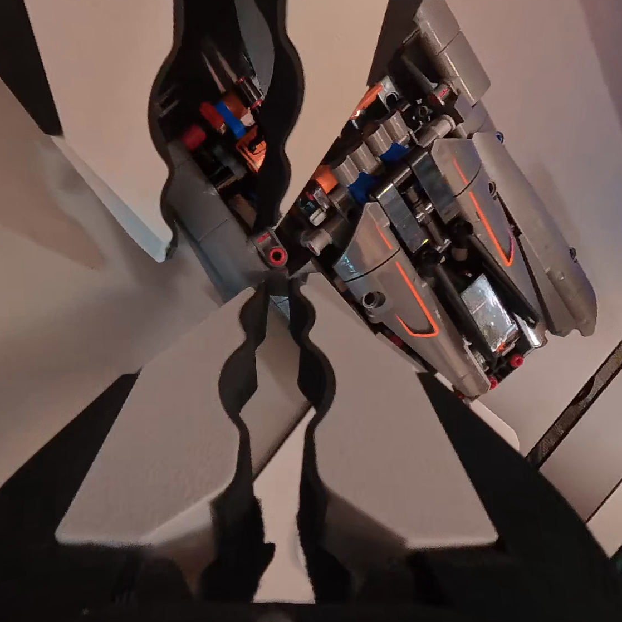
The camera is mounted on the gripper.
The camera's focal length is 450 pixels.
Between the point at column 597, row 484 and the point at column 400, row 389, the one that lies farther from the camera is the point at column 597, row 484.
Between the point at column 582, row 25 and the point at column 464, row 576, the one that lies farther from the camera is the point at column 582, row 25.
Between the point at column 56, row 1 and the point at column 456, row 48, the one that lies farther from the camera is the point at column 456, row 48.
